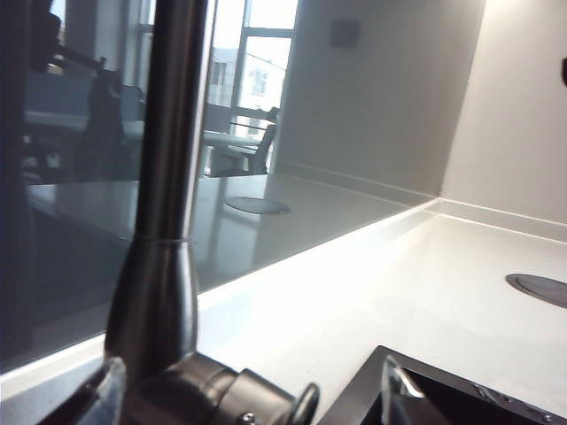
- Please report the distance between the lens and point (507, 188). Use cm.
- 117.4 centimetres
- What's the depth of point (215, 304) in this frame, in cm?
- 33.2 centimetres
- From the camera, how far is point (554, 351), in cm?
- 45.1 centimetres
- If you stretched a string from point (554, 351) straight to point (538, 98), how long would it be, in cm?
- 90.5 centimetres
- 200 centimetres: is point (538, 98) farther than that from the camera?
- no
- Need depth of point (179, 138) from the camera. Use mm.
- 166 millimetres
